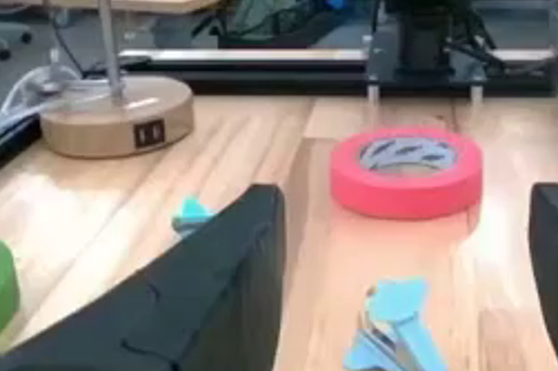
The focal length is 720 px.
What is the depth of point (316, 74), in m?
0.818
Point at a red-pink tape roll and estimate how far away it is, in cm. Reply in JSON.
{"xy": [383, 196], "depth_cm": 51.2}
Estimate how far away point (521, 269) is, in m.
0.449
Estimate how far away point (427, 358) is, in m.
0.342
